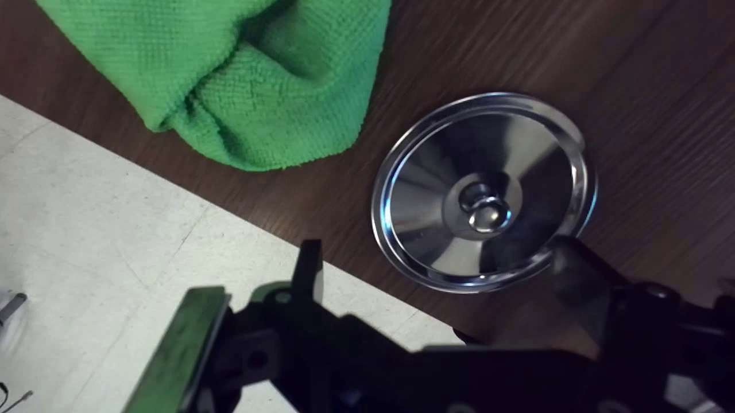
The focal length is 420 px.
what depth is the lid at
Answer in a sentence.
The lid sits about 0.18 m away.

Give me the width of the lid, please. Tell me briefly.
Around 0.09 m across.

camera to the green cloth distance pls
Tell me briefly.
0.14 m from the camera.

